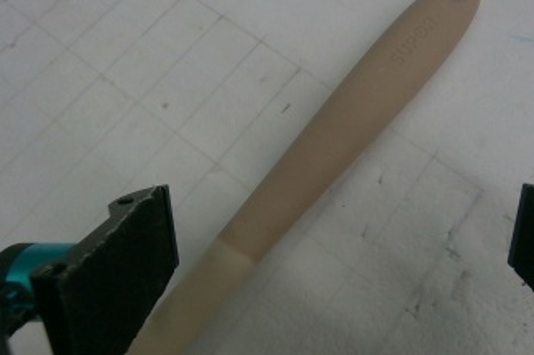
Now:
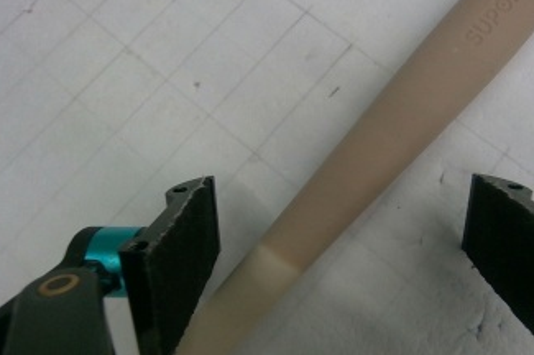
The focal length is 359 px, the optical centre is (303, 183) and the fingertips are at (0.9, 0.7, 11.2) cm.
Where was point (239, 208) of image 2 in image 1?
[203, 213]
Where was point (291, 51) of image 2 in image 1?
[248, 75]
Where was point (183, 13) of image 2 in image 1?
[152, 45]
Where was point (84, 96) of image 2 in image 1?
[62, 118]
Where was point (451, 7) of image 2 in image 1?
[384, 34]
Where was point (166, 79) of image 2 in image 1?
[137, 102]
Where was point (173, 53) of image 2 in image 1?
[143, 79]
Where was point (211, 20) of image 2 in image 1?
[177, 50]
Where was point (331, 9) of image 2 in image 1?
[282, 38]
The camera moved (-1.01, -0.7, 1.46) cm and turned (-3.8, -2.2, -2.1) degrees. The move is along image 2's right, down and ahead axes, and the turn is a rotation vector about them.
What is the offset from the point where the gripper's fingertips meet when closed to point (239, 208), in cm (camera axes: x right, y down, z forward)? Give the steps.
In image 1: (203, 213)
Lens distortion: small
Corrected for the turn = (203, 213) rotated by (3.8, 2.2, 2.1) degrees = (217, 186)
Disparity in x = 217 - 239 = -22 px
Pixels from centre = 217 - 303 = -86 px
Depth = (focal length · move right - pixels from centre · move ahead) / disparity = (359 · (-1.01) - (-86) · 1.46) / (-22) = (-362.59 - (-125.56)) / (-22) = -237.03 / (-22) = 10.8 cm
Right of the camera = (x - centre x) · depth / focal length = (239 - 303) · 10.8 / 359 = -1.9 cm
Down from the camera = (y - centre y) · depth / focal length = (208 - 183) · 10.8 / 359 = 0.8 cm
From the fingertips = (right, down, depth) - fingertips = (-1.9, 0.8, 10.8) - (0.9, 0.7, 11.2) = (-2.8, 0.1, -0.4) cm
Is that point where the fingertips would close? maybe
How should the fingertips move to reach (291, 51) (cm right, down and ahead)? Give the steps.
In image 1: (248, 75)
Lens distortion: small
Corrected for the turn = (248, 75) rotated by (3.8, 2.2, 2.1) degrees = (265, 47)
Disparity in x = 265 - 291 = -26 px
Pixels from centre = 265 - 303 = -38 px
Depth = (focal length · move right - pixels from centre · move ahead) / disparity = (359 · (-1.01) - (-38) · 1.46) / (-26) = (-362.59 - (-55.48)) / (-26) = -307.11 / (-26) = 11.8 cm
Right of the camera = (x - centre x) · depth / focal length = (291 - 303) · 11.8 / 359 = -0.4 cm
Down from the camera = (y - centre y) · depth / focal length = (51 - 183) · 11.8 / 359 = -4.3 cm
From the fingertips = (right, down, depth) - fingertips = (-0.4, -4.3, 11.8) - (0.9, 0.7, 11.2) = (-1.3, -5.0, 0.6) cm
Is that point where the fingertips would close? no
